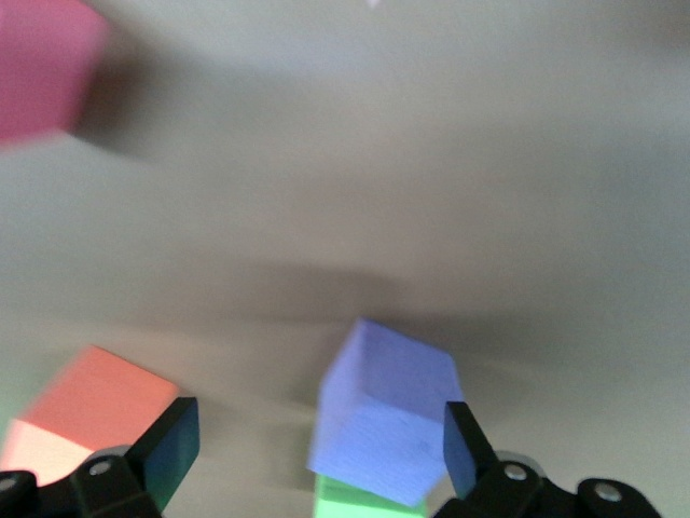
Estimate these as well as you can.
**Question:** Which side edge of the image, left or right, would the red block located at column 51, row 38 reach if pushed sideways along the longest route out?
**Answer:** Right.

**Question:** If a robot asked for the item further right, in the camera's view, chose wrongly, which did it take, the orange block located at column 104, row 399 or the green block located at column 339, row 501?
**Answer:** The orange block.

**Question:** If you sort the green block located at column 339, row 501 and the red block located at column 51, row 38 by negative x ascending, which is at index 0, the red block located at column 51, row 38 or the green block located at column 339, row 501?
**Answer:** The green block.

**Question:** On which side of the orange block located at column 104, row 399, left or right as the camera sees it, should a brace go so it doesn't tip when the gripper pushes it sideways?
**Answer:** Left.

